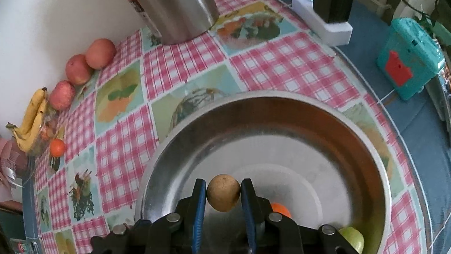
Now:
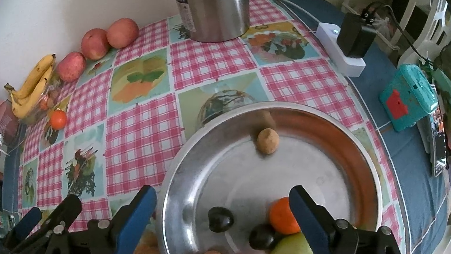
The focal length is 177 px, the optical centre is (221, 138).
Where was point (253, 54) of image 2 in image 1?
[222, 45]
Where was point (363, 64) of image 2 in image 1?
[350, 28]
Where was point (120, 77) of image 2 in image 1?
[103, 97]
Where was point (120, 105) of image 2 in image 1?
[104, 125]
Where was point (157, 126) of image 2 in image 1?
[136, 141]
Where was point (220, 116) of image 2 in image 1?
[181, 122]
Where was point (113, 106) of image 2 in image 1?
[99, 126]
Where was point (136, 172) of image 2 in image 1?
[123, 188]
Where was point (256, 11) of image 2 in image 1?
out of view
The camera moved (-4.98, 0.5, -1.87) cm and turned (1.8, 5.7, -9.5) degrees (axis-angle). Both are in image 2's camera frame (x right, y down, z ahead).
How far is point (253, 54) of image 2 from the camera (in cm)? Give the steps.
In image 1: (222, 45)
Lens distortion: too large to triangulate
Estimated depth ≈ 25.1 cm
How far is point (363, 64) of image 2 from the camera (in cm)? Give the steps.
In image 1: (350, 28)
Lens distortion: too large to triangulate
Estimated depth ≈ 19.8 cm
